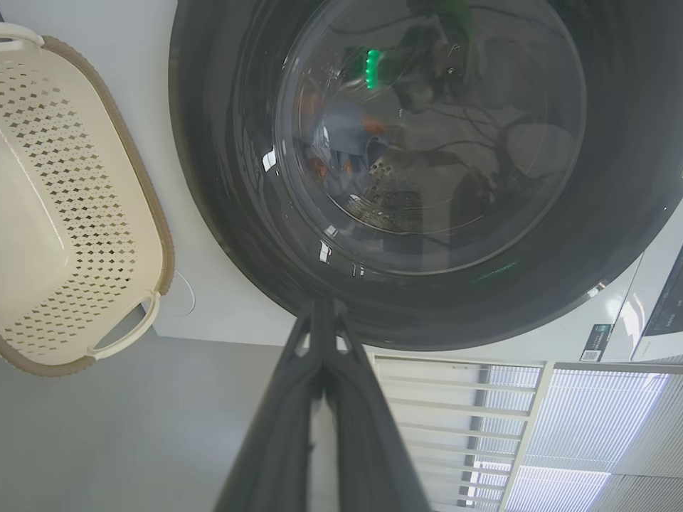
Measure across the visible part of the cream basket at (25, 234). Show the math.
Real size ≈ 28.4 cm
Opposite edges: (25, 28), (25, 370)
Size in the image = 370 − 28 = 342 px
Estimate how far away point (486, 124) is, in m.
0.329
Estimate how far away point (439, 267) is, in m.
0.378
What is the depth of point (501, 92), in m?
0.313
